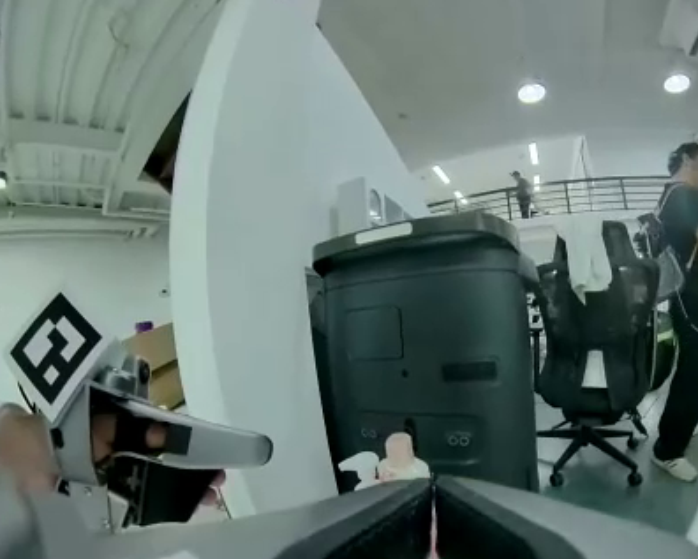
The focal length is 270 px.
**At which pixel can you see the bottle, and how far away, in metres? If something is missing from the image, reply "can't see it".**
(x=393, y=461), 0.24 m

**What is the depth value of the spot at pixel (x=587, y=189) (metres)? Tell me briefly.**
3.88 m, roughly.

**how far away is the spot at pixel (x=656, y=168) from the camera in this shot
Give it in metres. Tell me briefly.**
The spot at pixel (x=656, y=168) sits about 2.95 m away.

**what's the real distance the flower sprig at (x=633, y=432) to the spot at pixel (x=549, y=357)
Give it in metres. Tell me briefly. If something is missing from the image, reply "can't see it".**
can't see it

